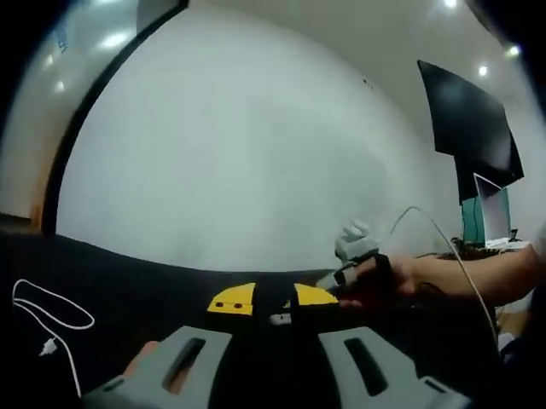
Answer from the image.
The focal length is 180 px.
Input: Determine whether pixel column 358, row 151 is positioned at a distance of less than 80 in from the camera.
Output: yep
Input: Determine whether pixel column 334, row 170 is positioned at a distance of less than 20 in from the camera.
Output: nope
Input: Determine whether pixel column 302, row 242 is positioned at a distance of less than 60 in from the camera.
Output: yep
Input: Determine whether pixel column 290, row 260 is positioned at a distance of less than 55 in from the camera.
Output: yep
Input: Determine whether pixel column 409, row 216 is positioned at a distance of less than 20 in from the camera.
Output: nope
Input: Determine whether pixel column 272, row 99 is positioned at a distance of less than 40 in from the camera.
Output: yep
